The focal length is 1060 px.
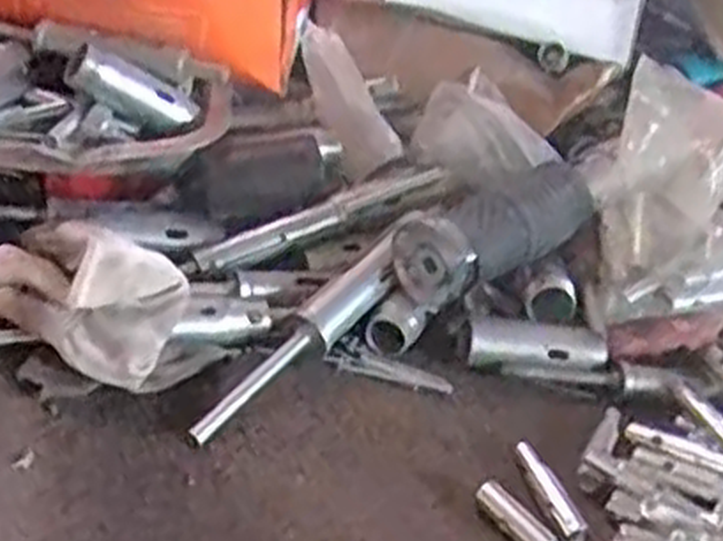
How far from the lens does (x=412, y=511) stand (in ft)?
1.419

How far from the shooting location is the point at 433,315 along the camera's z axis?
0.521 metres

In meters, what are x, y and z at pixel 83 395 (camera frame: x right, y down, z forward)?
(-0.117, 0.052, 0.443)

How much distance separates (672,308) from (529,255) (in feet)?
0.247

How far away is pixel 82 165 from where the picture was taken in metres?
0.527

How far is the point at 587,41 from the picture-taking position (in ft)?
2.230

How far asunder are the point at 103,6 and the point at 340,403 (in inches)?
9.57

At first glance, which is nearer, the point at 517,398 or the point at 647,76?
the point at 517,398

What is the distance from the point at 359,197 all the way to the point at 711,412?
203 mm

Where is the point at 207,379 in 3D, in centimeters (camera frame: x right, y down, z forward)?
(-6.7, 4.8, 46.2)

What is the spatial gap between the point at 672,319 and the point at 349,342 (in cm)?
16.3

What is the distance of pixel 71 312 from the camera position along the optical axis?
17.00 inches

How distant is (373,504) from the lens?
433 millimetres

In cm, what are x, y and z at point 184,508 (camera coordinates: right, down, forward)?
(-6.8, 9.1, 40.7)

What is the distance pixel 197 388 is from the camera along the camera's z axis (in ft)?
1.500

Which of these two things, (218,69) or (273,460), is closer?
(273,460)

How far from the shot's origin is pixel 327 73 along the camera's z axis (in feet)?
2.016

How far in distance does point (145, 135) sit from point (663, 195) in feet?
0.920

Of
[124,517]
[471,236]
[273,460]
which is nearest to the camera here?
[124,517]

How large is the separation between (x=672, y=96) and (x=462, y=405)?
22.2 centimetres

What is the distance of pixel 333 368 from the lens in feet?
1.622

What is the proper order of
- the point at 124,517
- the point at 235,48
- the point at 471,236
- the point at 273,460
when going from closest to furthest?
the point at 124,517
the point at 273,460
the point at 471,236
the point at 235,48
